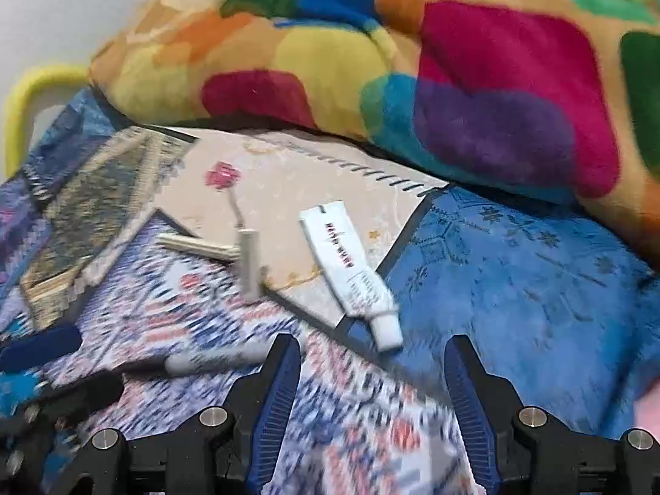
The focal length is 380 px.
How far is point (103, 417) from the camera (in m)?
0.185
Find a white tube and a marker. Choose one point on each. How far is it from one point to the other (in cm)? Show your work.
White tube: at (350, 274), depth ≈ 20.5 cm
Marker: at (197, 362), depth ≈ 19.3 cm
Gap across the image ≈ 10.2 cm
Depth gap = 20.5 − 19.3 = 1.2 cm
Straight-line distance = √(gap across the image² + depth gap²) = √(10.2² + 1.2²) = 10.3 cm
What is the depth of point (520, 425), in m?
0.073
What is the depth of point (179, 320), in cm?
21.4
